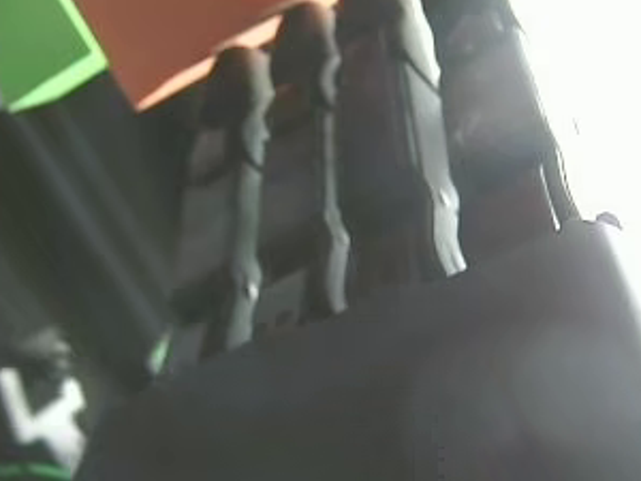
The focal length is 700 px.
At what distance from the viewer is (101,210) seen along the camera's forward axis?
0.89 metres

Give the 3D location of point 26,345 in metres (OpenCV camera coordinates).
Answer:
(-0.375, 0.134, 0.874)

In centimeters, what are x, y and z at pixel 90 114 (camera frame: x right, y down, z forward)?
(-29.2, -16.0, 86.7)

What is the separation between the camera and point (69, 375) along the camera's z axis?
901 mm

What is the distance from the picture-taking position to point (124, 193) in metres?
0.91

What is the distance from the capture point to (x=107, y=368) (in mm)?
919

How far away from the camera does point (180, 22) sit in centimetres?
17.4

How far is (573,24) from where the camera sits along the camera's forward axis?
0.69 metres

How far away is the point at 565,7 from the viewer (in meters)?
0.68

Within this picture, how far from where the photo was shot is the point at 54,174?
858mm

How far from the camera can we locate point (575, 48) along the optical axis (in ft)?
2.28
